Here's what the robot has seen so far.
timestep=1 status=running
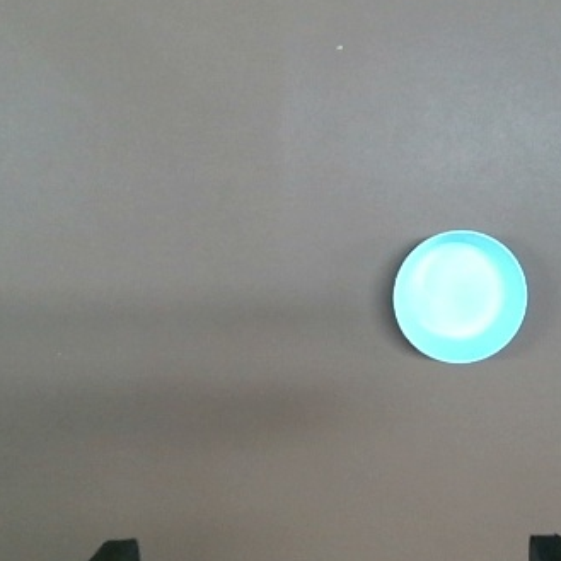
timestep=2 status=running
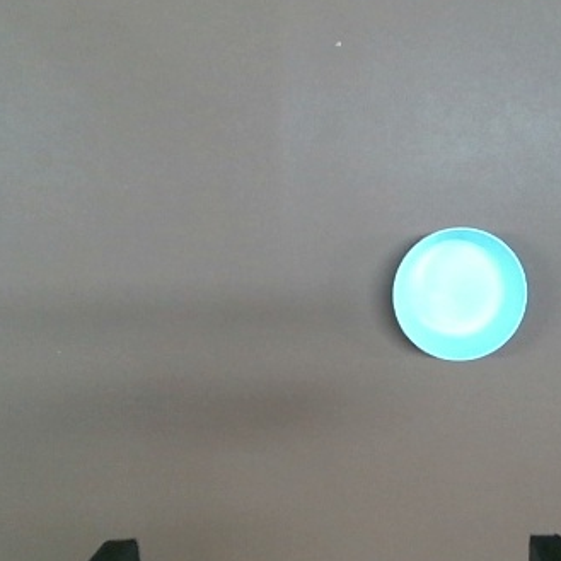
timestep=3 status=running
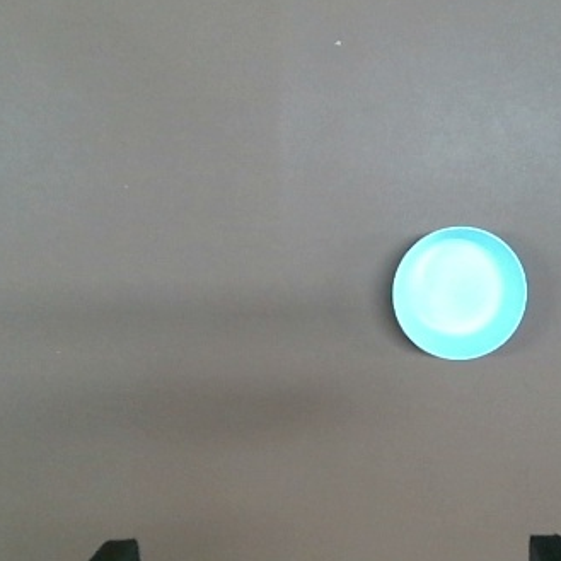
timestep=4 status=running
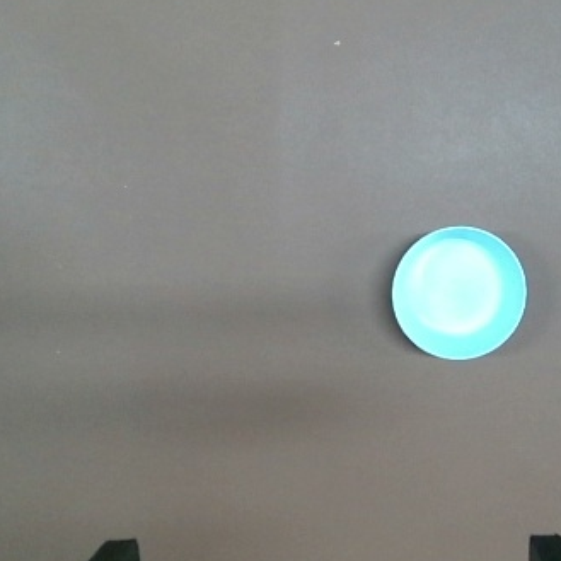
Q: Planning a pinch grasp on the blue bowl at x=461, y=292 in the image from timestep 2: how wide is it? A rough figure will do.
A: The blue bowl at x=461, y=292 in the image from timestep 2 is approximately 12 centimeters in width.
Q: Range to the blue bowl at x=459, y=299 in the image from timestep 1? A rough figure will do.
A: The blue bowl at x=459, y=299 in the image from timestep 1 lies at roughly 61 centimeters from the camera.
